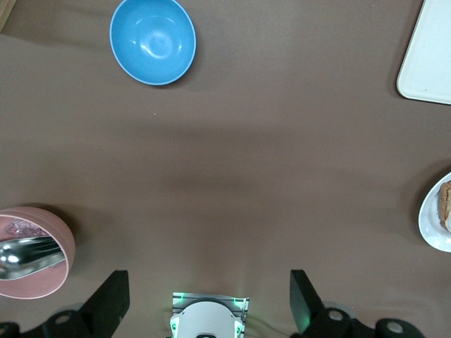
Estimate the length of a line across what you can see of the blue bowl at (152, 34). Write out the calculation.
Real size ≈ 13.3 cm
Opposite edges: (110, 42), (195, 42)
Size in pixels = 195 - 110 = 85 px
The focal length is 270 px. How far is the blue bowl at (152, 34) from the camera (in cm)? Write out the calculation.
Depth = focal length × real size / size in pixels = 270 × 13.3 / 85 = 42.2 cm
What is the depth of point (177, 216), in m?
0.597
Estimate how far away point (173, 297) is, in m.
0.680
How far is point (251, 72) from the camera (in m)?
0.495
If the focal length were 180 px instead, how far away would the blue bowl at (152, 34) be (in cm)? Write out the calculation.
Depth = focal length × real size / size in pixels = 180 × 13.3 / 85 = 28.2 cm
